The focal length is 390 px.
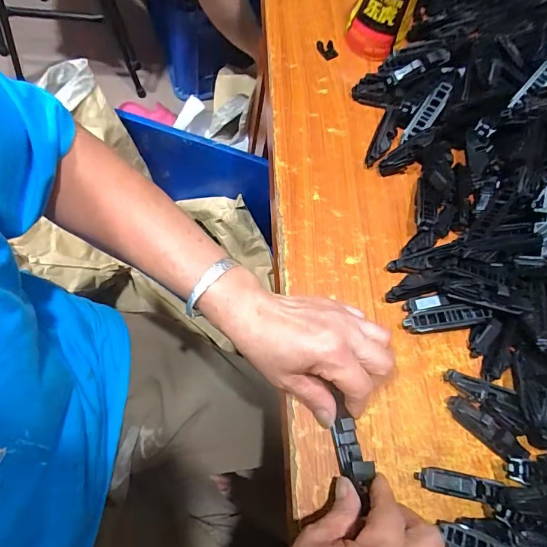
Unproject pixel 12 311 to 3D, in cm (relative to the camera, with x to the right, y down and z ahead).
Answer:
(-16.7, 2.4, 23.5)

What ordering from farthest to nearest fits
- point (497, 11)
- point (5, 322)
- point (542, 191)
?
point (497, 11) → point (542, 191) → point (5, 322)

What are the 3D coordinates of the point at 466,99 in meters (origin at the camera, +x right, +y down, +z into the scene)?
(0.205, -0.184, 0.450)

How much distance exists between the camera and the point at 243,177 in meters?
0.852

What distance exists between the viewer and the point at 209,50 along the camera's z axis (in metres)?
1.092

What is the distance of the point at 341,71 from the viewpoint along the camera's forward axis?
1.652 ft

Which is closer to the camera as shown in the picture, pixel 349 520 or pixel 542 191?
pixel 349 520

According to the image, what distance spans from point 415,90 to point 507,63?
9.8 cm

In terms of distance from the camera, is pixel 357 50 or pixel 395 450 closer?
pixel 395 450

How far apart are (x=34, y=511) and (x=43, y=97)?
0.299m

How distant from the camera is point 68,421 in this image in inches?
11.70

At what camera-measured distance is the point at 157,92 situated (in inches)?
49.58

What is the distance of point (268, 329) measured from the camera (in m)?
0.293

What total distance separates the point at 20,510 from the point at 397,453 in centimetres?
28.9

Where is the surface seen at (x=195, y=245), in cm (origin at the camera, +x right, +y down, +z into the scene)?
(-6.4, -2.2, 31.2)

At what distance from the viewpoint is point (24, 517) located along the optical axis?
24.4cm

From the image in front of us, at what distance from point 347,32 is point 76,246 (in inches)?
23.60

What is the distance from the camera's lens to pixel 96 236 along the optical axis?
30.6 cm

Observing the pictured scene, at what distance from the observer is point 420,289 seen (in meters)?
0.376

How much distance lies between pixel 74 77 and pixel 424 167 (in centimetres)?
60.3

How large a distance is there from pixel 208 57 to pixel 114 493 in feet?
3.615

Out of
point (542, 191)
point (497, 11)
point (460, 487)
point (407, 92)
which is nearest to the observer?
point (460, 487)

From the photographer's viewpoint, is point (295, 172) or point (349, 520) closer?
point (349, 520)
